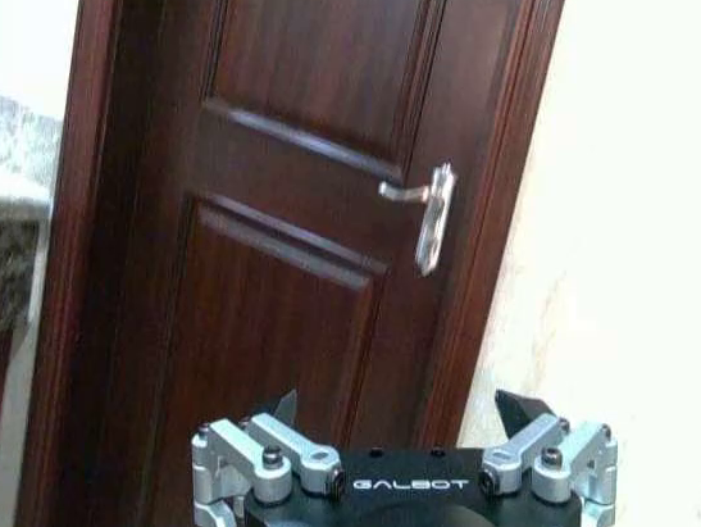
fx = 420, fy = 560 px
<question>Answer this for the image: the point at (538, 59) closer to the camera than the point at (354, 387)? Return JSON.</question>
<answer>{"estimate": true}</answer>
